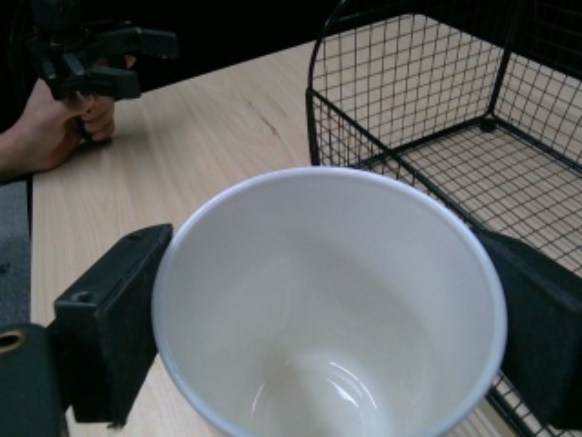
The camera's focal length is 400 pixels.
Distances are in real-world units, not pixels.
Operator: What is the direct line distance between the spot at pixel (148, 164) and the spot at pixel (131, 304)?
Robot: The estimated distance from the spot at pixel (131, 304) to the spot at pixel (148, 164) is 15.1 in.
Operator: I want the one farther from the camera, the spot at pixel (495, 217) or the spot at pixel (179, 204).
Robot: Of the spot at pixel (495, 217) and the spot at pixel (179, 204), the camera is farther from the spot at pixel (179, 204).
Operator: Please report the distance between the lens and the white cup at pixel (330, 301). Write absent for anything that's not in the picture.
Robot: Measured from the camera, the white cup at pixel (330, 301) is 4.3 in away.
